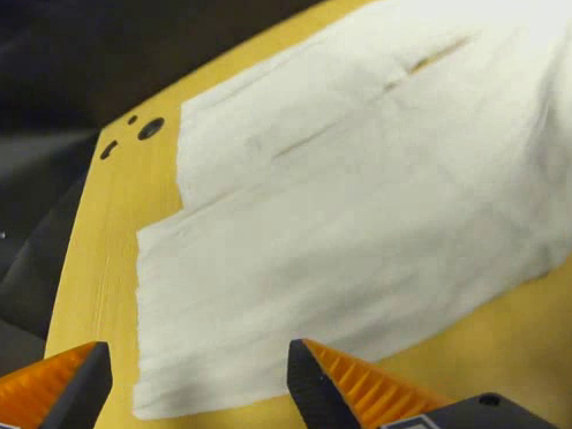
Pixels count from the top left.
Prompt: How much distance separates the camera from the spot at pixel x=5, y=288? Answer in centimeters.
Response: About 58.2 cm from the camera.

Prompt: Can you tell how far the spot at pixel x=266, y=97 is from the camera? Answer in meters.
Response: About 0.444 m.

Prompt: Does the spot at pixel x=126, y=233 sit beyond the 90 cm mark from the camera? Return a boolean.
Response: False

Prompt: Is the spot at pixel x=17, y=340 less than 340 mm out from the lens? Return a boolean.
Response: False

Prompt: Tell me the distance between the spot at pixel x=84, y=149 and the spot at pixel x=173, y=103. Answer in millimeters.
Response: Somewhere around 239 mm.

